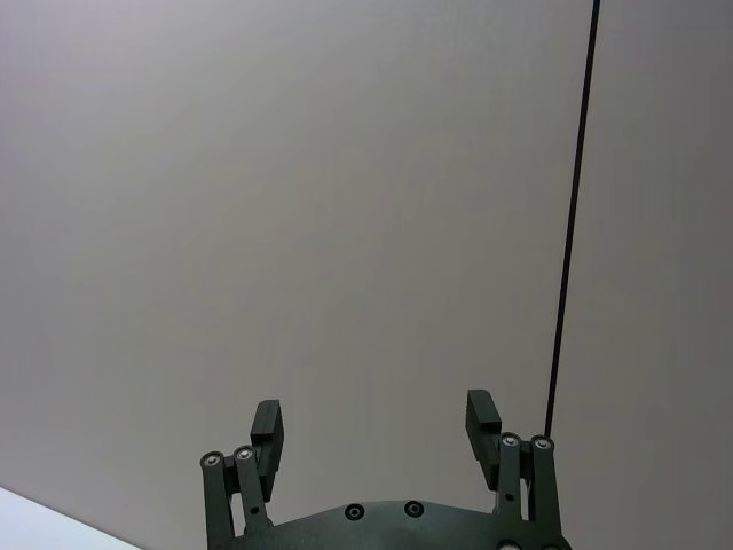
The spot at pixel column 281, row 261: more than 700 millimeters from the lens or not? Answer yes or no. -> No
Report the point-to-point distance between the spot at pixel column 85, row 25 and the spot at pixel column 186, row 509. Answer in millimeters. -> 529 millimeters
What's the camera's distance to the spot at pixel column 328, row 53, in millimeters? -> 379 millimeters
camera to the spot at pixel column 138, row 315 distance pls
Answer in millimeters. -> 472 millimeters
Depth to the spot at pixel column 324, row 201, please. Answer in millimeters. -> 385 millimeters
